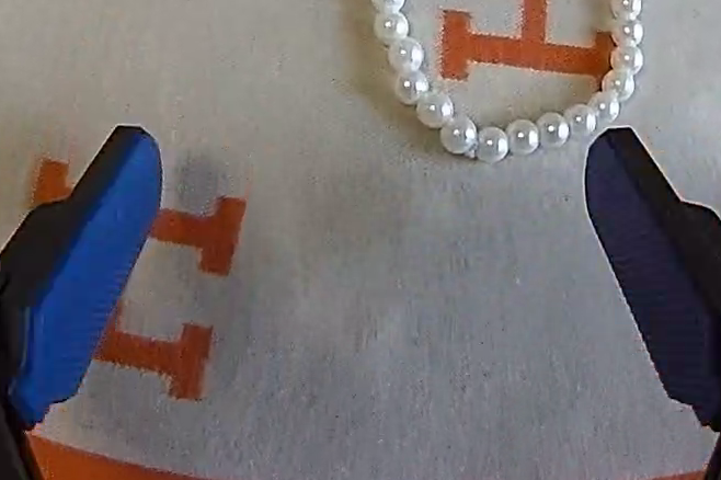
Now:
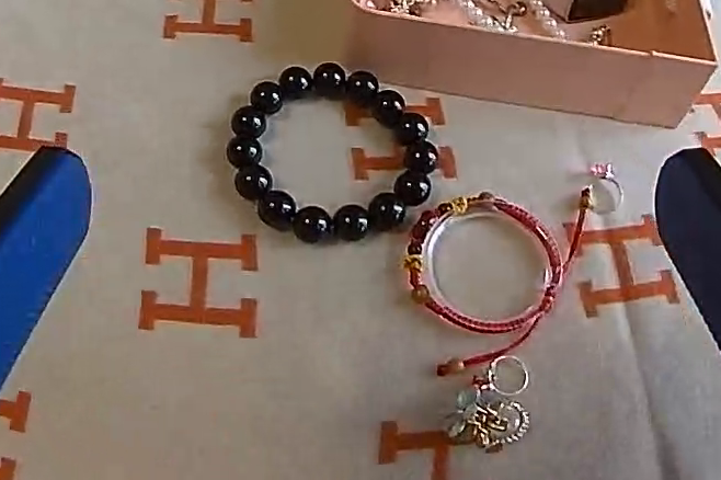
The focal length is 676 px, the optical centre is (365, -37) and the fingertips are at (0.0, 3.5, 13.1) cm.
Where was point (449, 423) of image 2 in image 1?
out of view
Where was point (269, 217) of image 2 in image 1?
out of view
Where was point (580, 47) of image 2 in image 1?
out of view
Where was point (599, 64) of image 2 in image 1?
out of view
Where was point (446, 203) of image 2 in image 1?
out of view
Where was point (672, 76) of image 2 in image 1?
out of view
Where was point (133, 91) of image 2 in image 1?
out of view
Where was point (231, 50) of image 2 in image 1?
out of view
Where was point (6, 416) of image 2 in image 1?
[195, 246]
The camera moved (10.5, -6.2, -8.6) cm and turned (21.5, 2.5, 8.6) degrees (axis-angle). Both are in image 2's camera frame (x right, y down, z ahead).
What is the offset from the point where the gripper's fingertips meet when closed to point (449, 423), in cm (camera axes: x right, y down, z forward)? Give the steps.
Same point in image 1: out of view, so can't triangulate
Depth: about 20.1 cm
Right of the camera: about 3.0 cm
Down from the camera: about 16.6 cm
From the fingertips = (right, down, depth) - fingertips = (3.0, 16.6, 20.1) - (0.0, 3.5, 13.1) = (3.0, 13.1, 7.0) cm
Between the fingers? no
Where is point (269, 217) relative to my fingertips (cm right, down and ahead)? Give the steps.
Same point in image 1: out of view, so can't triangulate
Depth: about 25.3 cm
Right of the camera: about -3.8 cm
Down from the camera: about 10.1 cm
From the fingertips = (right, down, depth) - fingertips = (-3.8, 10.1, 25.3) - (0.0, 3.5, 13.1) = (-3.8, 6.6, 12.2) cm
Between the fingers? no
